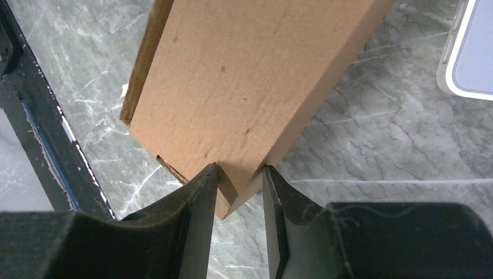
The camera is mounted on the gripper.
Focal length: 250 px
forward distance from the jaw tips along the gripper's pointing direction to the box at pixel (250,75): 23 mm
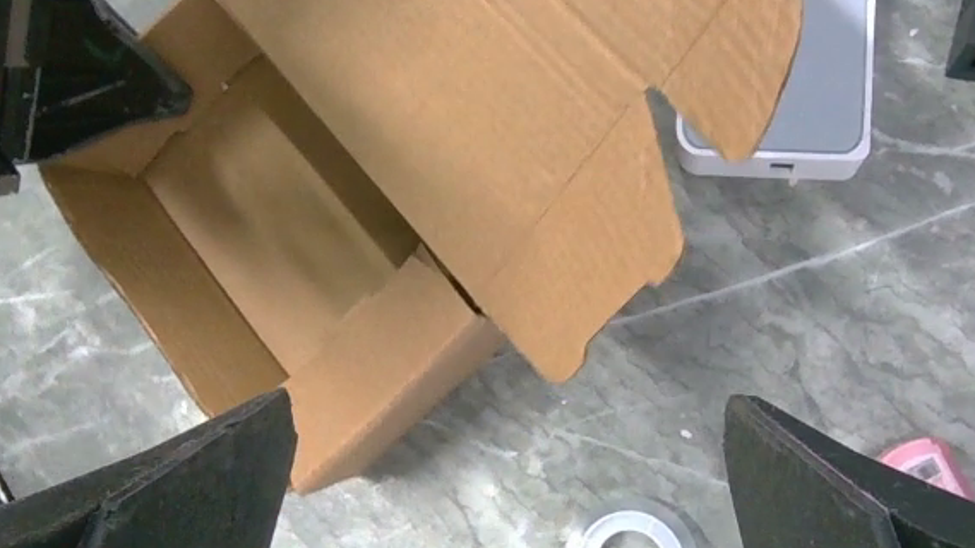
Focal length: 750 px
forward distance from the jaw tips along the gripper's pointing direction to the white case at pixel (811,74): 164 mm
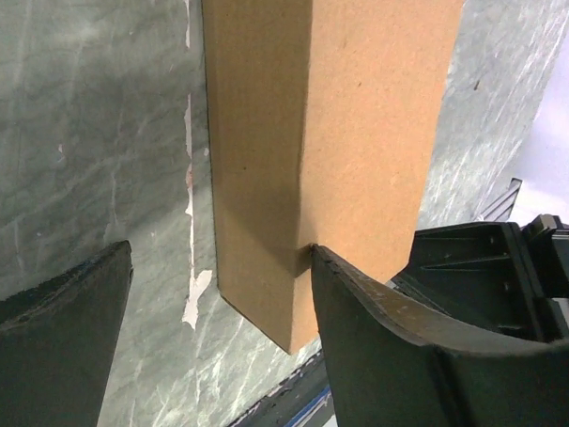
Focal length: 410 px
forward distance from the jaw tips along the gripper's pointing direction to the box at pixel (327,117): 19 mm
